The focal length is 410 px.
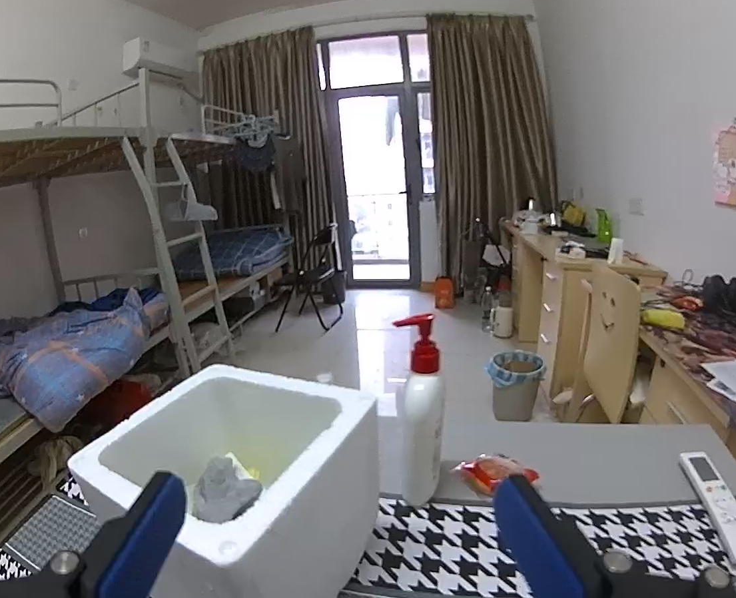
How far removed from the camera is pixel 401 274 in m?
4.118

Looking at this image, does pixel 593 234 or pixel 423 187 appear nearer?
pixel 593 234

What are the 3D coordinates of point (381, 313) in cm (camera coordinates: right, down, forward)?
(11.6, 11.8, 339.0)

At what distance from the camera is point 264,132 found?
291.2 cm

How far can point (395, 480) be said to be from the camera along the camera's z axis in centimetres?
42.8

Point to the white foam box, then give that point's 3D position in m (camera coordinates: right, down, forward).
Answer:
(271, 550), at (-0.049, 0.128, 0.177)

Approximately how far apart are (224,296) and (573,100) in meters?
3.019

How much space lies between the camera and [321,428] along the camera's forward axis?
308 mm

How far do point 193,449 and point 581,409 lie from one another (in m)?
1.410

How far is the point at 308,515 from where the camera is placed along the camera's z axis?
211mm

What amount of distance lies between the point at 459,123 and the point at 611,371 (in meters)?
3.000

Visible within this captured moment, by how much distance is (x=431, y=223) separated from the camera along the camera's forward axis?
3880 mm

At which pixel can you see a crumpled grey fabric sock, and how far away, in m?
[224,488], 0.290 m

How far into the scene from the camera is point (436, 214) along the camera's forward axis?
3.785 meters

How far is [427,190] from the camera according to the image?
383.7 cm

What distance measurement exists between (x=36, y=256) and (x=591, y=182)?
3737 mm

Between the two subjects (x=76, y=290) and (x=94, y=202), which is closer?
(x=76, y=290)

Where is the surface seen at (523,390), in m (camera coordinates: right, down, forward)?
(0.688, 0.382, 1.673)
